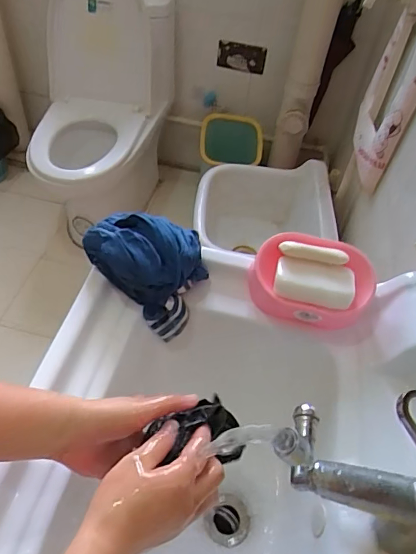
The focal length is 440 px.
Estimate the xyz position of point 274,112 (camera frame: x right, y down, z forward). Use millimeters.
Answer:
(281, -700, 1868)

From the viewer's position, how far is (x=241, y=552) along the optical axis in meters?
0.552

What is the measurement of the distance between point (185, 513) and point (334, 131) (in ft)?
5.659

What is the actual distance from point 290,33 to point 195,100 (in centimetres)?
49.3

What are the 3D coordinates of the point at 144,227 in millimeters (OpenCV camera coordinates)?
(-82, -64, 568)

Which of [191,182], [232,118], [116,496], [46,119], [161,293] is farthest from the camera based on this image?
[191,182]

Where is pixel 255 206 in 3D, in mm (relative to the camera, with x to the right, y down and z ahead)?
(156, -233, 1447)

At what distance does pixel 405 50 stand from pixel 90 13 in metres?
1.016

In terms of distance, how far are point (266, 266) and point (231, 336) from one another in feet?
0.367

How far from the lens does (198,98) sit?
1890 millimetres

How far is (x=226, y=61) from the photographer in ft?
5.513

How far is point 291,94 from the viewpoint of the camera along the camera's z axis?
5.203 ft

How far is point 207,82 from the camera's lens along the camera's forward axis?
181.5cm

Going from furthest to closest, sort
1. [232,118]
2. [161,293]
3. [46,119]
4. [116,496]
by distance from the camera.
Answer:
[232,118] → [46,119] → [161,293] → [116,496]

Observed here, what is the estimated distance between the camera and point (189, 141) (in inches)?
74.99

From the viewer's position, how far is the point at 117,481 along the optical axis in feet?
1.160

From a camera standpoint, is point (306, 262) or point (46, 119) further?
point (46, 119)

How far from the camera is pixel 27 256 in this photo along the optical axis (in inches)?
65.78

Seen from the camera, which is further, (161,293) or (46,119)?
(46,119)

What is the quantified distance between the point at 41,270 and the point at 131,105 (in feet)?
2.273

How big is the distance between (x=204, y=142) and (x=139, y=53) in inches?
17.81

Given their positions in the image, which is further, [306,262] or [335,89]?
[335,89]

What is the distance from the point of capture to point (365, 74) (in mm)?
1590
